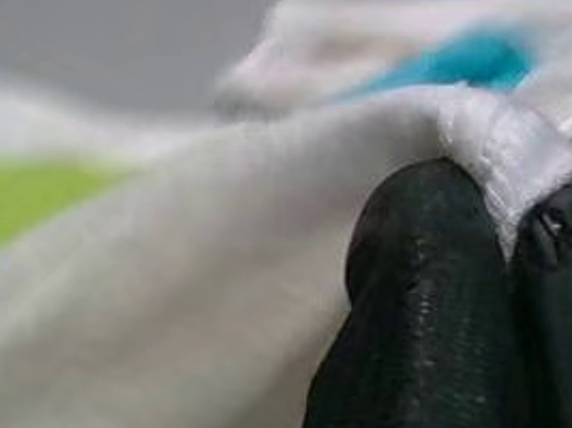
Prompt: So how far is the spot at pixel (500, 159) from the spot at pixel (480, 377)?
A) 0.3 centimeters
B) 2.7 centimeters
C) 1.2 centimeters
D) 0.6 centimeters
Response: B

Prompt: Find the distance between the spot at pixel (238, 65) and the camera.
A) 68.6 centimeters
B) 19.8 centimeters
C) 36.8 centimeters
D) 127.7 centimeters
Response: C

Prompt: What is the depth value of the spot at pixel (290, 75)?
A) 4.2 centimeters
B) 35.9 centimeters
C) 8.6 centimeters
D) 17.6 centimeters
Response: B

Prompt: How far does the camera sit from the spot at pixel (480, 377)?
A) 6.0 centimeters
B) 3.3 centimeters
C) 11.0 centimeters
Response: A

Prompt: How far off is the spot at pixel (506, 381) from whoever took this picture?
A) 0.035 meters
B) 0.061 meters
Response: B

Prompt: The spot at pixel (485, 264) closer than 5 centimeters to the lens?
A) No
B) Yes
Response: A

